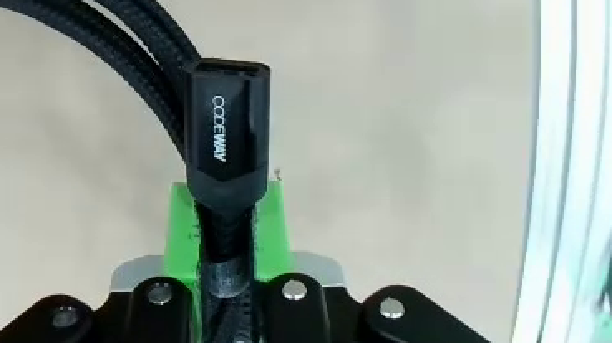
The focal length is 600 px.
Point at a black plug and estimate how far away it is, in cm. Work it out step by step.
Location: (228, 93)
Edge pixels: (188, 178), (266, 178)
Span in pixels = 266 - 188 = 78 px
Physical span ≈ 1.7 cm
Depth = focal length × physical span / span in pixels = 600 × 1.7 / 78 = 13.1 cm
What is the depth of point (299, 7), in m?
0.224
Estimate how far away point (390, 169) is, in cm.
24.6
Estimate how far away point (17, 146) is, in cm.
24.7
